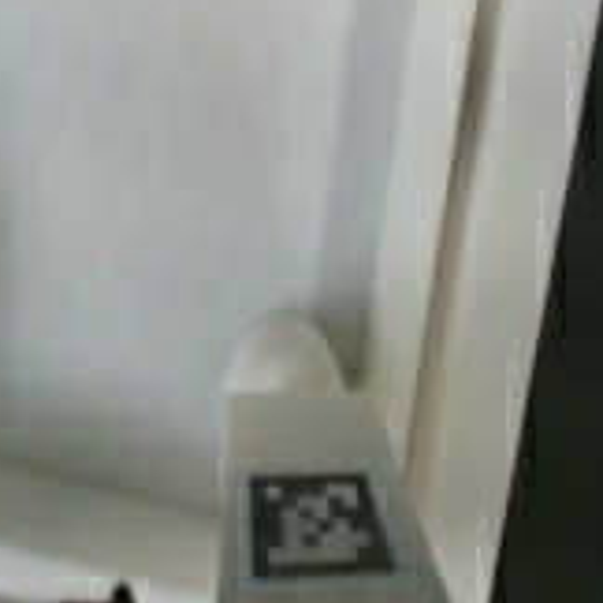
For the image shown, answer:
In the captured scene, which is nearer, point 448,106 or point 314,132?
point 448,106

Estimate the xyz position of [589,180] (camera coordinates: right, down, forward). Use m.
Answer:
(0.083, -0.020, 0.166)

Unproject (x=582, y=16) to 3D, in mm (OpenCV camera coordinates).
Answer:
(63, -36, 131)

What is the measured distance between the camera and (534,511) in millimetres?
176

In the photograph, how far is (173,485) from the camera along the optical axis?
157mm

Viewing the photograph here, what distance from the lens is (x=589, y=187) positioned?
166 millimetres

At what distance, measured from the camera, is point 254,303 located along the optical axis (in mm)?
156

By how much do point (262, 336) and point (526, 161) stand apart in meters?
0.07

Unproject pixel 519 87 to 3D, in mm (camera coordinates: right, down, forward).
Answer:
(50, -28, 133)

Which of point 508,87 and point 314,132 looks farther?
point 314,132

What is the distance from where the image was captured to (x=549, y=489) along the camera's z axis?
0.18m

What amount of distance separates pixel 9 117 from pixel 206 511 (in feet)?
0.24

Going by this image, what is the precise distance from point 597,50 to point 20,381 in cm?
16.1

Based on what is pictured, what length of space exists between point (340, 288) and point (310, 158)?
0.02m

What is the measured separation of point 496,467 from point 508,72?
0.05 metres

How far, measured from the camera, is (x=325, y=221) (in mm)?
158

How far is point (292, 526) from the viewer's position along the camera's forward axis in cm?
9.0

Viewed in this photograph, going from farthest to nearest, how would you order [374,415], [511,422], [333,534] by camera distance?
[511,422]
[374,415]
[333,534]

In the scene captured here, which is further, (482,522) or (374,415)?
(482,522)

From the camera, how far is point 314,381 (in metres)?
0.14

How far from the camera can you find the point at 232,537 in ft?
0.29

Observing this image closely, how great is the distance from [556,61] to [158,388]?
0.11 m

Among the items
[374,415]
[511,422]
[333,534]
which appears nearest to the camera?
[333,534]
